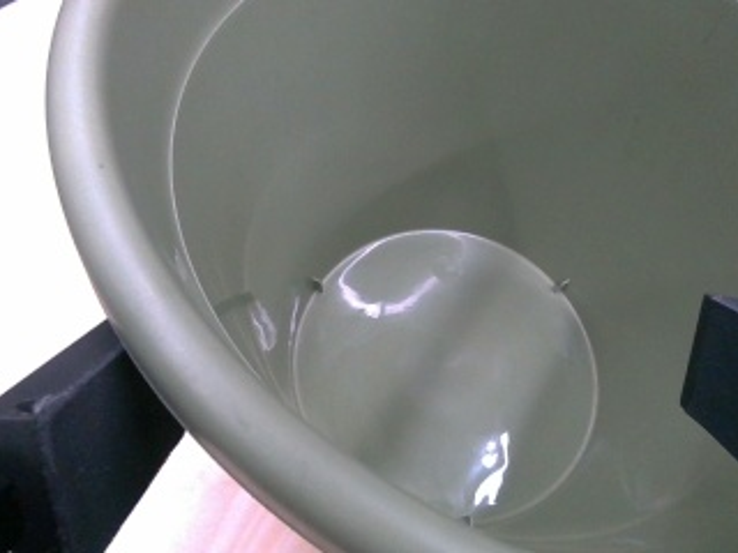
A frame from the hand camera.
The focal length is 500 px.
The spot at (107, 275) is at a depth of 0.064 metres.
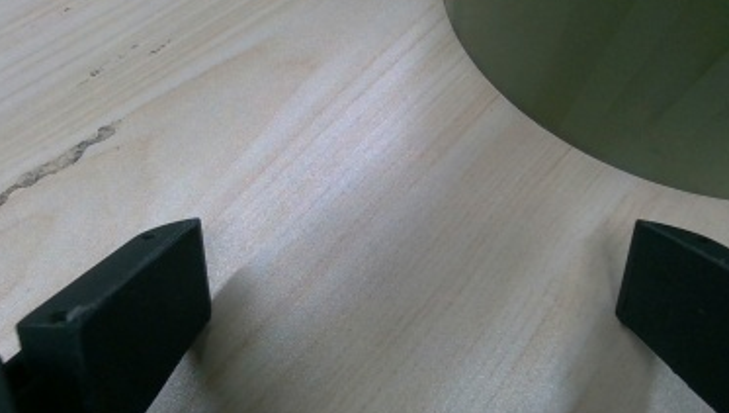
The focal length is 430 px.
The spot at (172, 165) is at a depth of 0.115 metres.
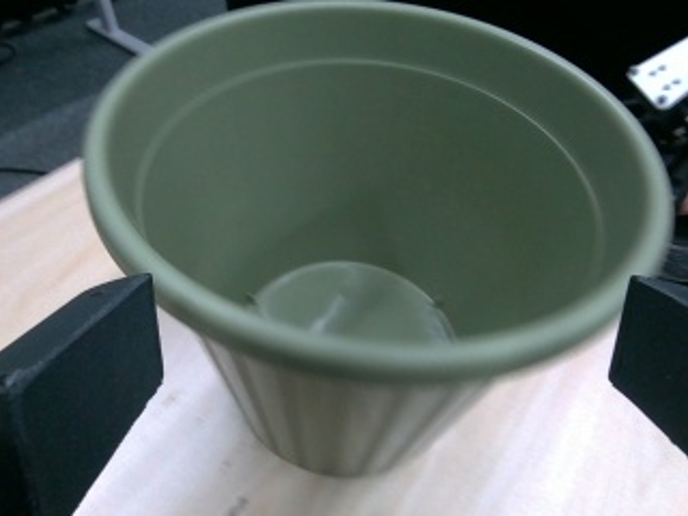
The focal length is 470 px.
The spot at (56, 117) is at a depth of 1.575 metres.
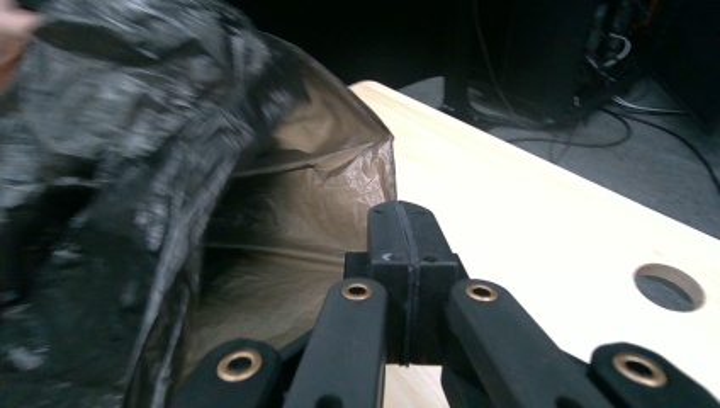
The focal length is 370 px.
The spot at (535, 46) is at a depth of 1.402 metres.
